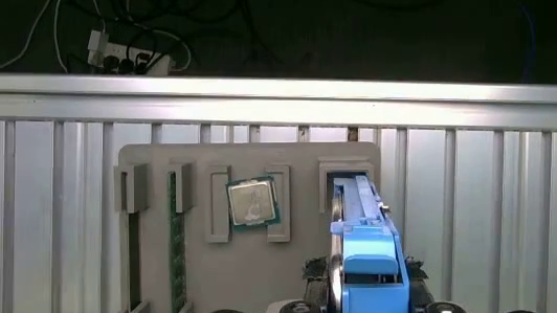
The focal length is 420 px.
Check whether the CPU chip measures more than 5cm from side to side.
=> no
